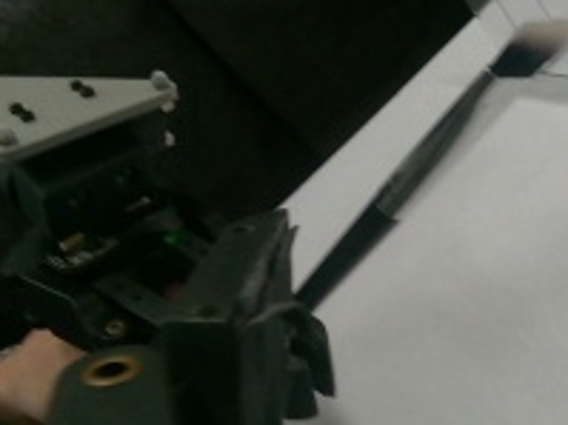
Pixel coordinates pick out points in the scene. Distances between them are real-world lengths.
From the spot at pixel 535,212 to the spot at pixel 112,246 it is 0.214 metres.
From the viewpoint of this photo, the spot at pixel 458,383 is 0.283 metres away.
In the real scene, the spot at pixel 241,9 and the spot at pixel 261,141 are separated by 0.198 metres, point to point.
Checking the spot at pixel 261,141 against the spot at pixel 555,164, the farther from the camera turns out to be the spot at pixel 261,141.
The image puts the spot at pixel 475,38 at a depth of 0.521 metres.
For the spot at pixel 112,246 versus the spot at pixel 535,212, closer to the camera is the spot at pixel 112,246.
